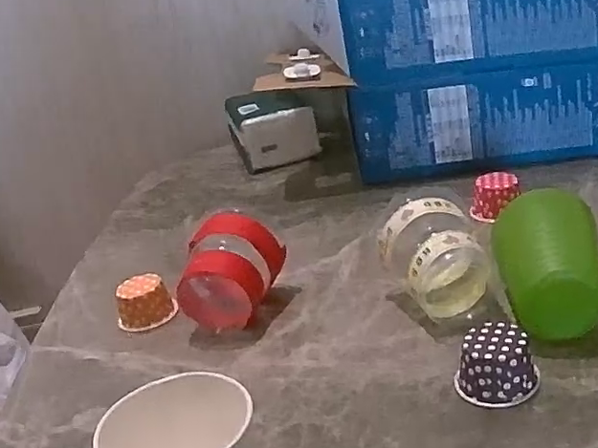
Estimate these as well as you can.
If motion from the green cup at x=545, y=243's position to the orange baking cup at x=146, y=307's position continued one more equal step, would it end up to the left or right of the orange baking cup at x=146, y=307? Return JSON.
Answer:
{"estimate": "left"}
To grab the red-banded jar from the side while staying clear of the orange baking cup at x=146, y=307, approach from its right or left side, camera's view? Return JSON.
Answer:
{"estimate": "right"}
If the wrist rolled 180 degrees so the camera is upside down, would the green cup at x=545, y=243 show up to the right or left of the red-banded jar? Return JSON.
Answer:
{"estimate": "left"}
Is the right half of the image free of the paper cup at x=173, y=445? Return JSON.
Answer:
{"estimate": "yes"}
